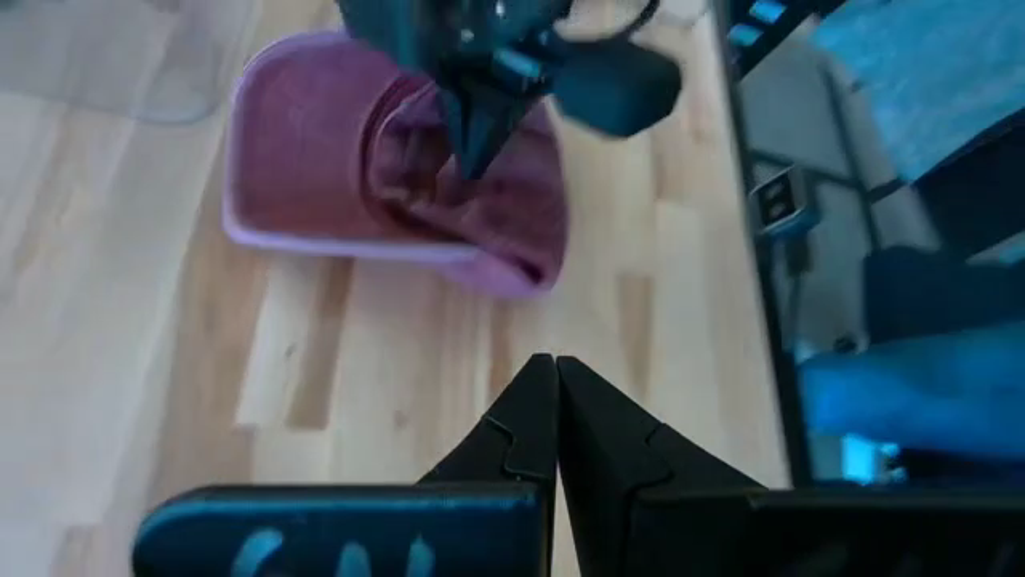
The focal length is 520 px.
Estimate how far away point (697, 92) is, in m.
0.50
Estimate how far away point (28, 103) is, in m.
0.28
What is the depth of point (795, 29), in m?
0.76
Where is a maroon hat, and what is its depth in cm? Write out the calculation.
Location: (346, 186)
Edge pixels: (231, 125), (563, 191)
Span in pixels = √((563 − 231)² + (191 − 125)²) = 338 px
Actual span ≈ 19.9 cm
Distance = focal length × actual span ÷ span in pixels = 520 × 19.9 ÷ 338 = 30.6 cm
